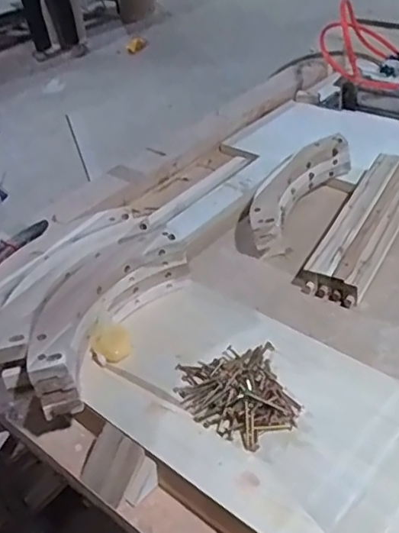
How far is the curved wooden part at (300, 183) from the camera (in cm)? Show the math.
Edge pixels: (343, 135), (256, 249)
Real size: about 24.2 cm
Size in the image = sqrt((343 - 256)^2 + (249 - 135)^2) = 143 px
Focal length: about 590 px
Depth = focal length * real size / size in the image = 590 * 24.2 / 143 = 99.8 cm
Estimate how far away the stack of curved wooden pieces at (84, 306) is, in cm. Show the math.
Edge pixels: (175, 242), (46, 419)
Real size: about 27.0 cm
Size in the image = sqrt((175 - 46)^2 + (419 - 242)^2) = 219 px
Depth = focal length * real size / size in the image = 590 * 27.0 / 219 = 72.7 cm
